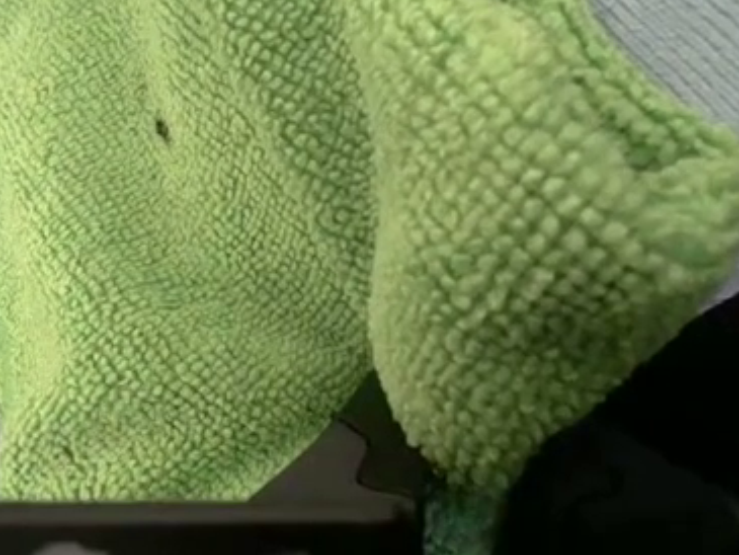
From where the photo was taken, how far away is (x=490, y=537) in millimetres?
80

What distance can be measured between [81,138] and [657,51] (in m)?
0.11

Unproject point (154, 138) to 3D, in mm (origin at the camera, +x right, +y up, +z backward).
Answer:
(-43, 28, -131)

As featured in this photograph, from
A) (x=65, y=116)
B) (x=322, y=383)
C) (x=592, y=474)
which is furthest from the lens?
(x=65, y=116)

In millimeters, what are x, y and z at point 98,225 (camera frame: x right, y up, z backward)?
(-55, 11, -133)

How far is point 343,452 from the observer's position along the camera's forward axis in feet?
0.22

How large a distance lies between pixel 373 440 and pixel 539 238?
27 mm

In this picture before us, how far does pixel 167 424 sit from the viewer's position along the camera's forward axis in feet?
0.38

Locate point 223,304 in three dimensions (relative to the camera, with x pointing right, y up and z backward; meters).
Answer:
(-0.026, -0.005, -0.118)

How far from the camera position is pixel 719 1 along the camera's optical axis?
0.251 ft

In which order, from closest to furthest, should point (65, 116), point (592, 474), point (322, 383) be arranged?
point (592, 474) → point (322, 383) → point (65, 116)

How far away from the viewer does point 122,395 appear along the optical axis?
0.397 feet

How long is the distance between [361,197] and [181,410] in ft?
0.16

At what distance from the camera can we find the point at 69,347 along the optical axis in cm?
12.6

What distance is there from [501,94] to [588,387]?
3.3 cm

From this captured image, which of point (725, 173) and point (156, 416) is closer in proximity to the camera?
point (725, 173)

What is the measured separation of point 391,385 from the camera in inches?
3.04

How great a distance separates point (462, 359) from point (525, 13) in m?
0.04

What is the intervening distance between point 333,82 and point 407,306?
0.138ft

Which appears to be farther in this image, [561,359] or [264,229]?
[264,229]

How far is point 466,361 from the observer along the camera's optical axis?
0.230ft

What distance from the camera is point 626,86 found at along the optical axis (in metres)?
0.07

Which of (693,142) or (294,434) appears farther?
(294,434)
